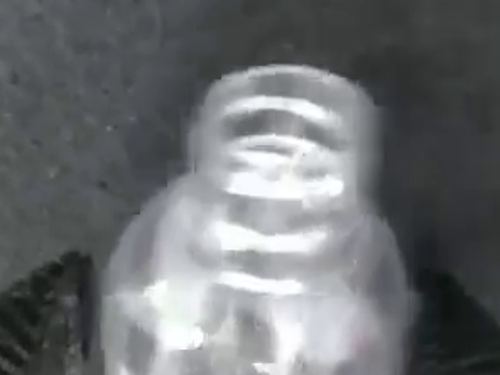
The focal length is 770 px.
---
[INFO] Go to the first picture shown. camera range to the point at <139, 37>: 10.7 cm
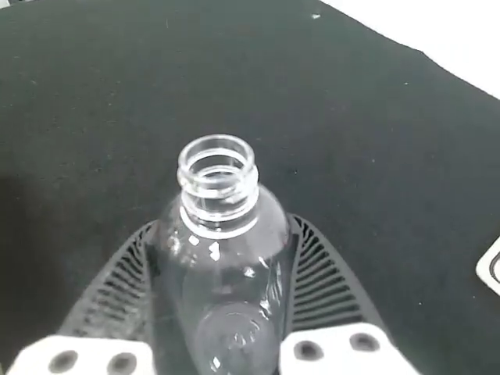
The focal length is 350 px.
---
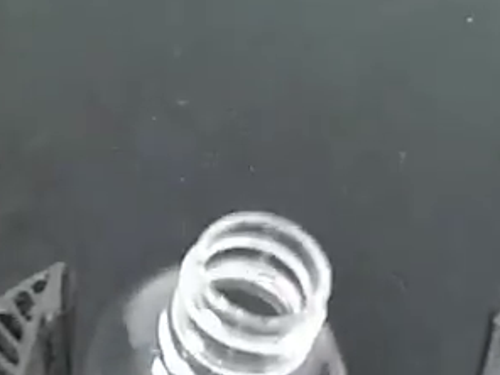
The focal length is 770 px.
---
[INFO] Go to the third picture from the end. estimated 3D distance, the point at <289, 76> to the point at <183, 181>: 2.4 cm
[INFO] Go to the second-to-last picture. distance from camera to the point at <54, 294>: 20.5 cm
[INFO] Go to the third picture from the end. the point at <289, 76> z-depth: 10.7 cm
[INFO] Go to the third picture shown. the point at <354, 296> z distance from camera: 28.1 cm
